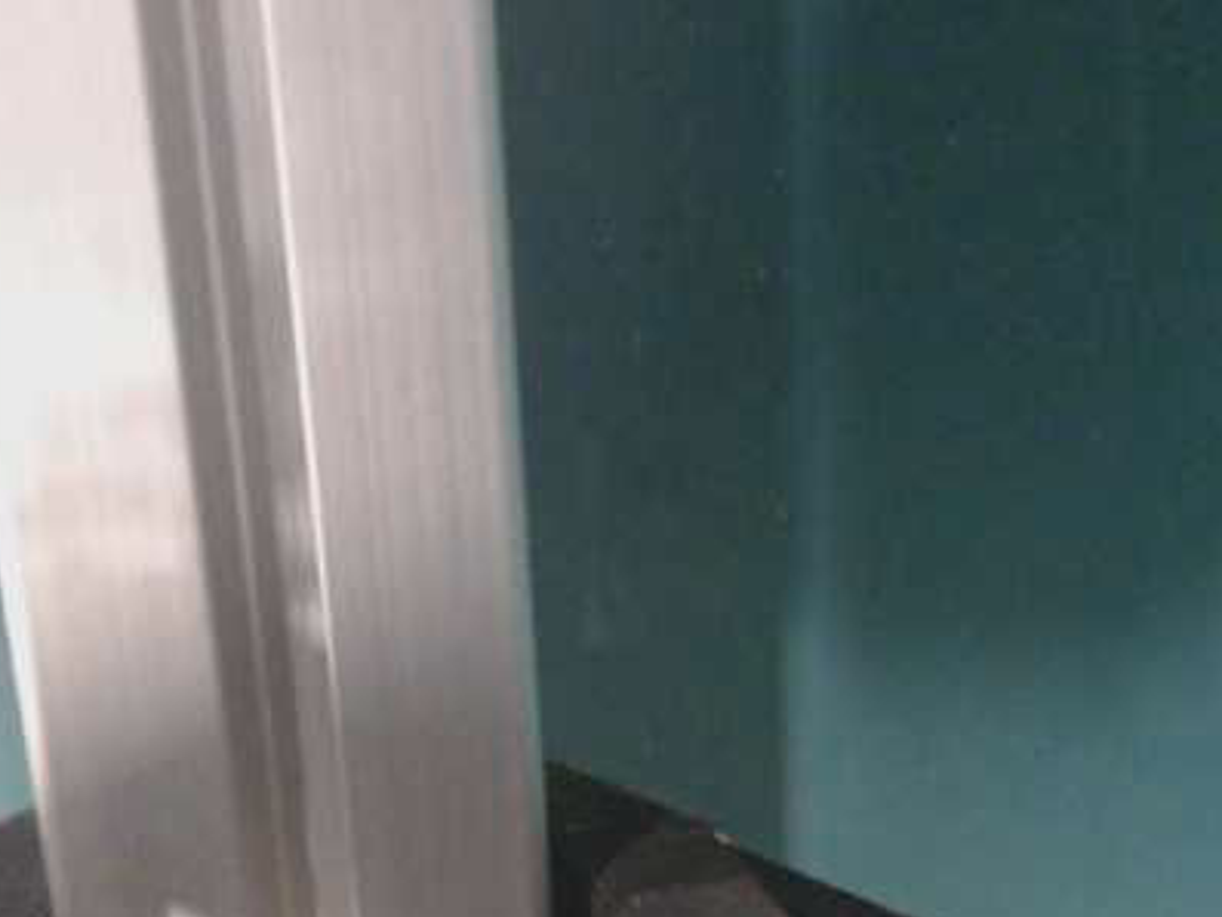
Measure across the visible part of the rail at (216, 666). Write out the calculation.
Physical span: about 3.0 cm
Edge pixels: (17, 682), (529, 643)
Span in pixels = sqrt((529 - 17)^2 + (682 - 643)^2) = 513 px
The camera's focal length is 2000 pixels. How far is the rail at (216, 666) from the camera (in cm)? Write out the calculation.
Distance = focal length * physical span / span in pixels = 2000 * 3.0 / 513 = 11.7 cm
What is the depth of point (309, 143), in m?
0.108
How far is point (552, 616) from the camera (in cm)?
17.8
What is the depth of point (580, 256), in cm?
16.7
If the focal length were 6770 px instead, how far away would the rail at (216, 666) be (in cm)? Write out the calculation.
Distance = focal length * physical span / span in pixels = 6770 * 3.0 / 513 = 39.6 cm
